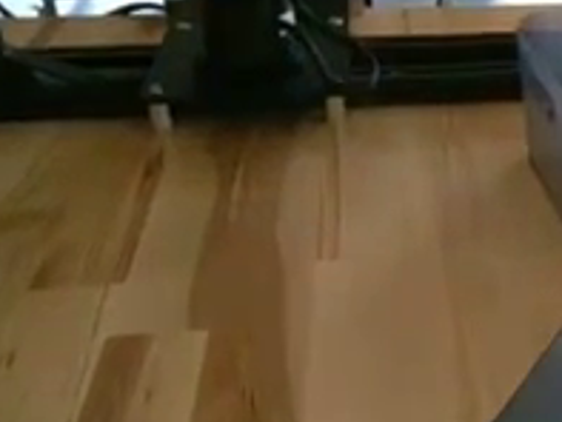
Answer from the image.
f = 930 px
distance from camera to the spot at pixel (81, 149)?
60.5 centimetres
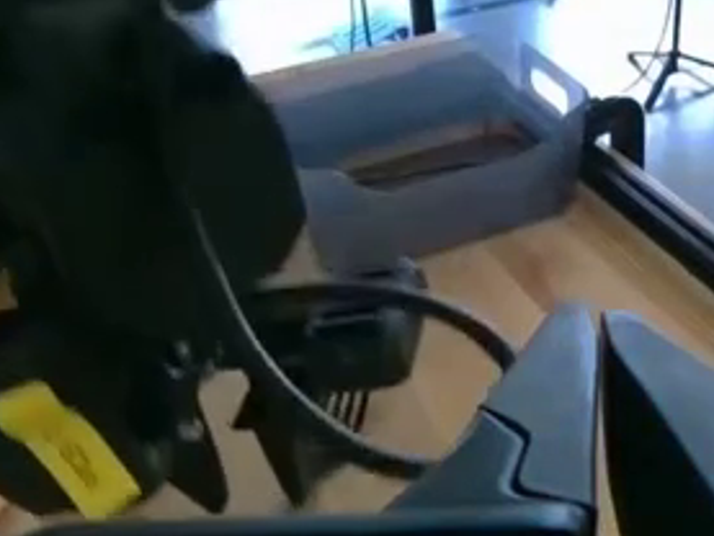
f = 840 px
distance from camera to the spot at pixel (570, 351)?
8.6 centimetres
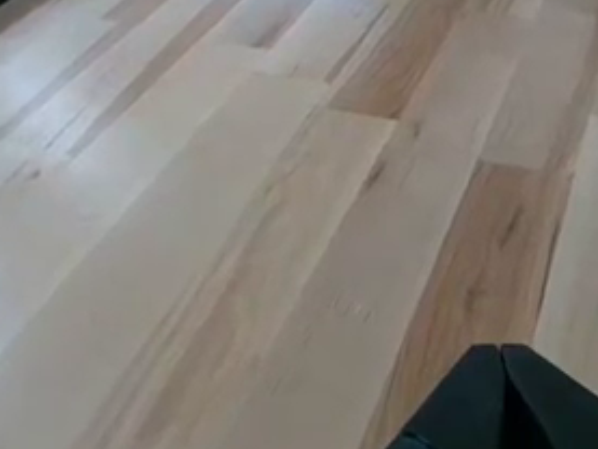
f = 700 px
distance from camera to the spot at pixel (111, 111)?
37.9 centimetres
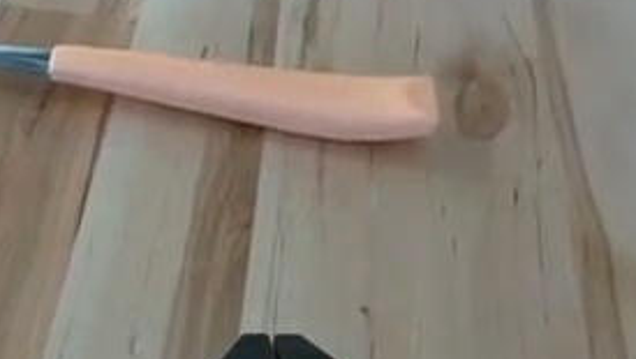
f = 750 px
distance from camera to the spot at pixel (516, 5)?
28.2 centimetres
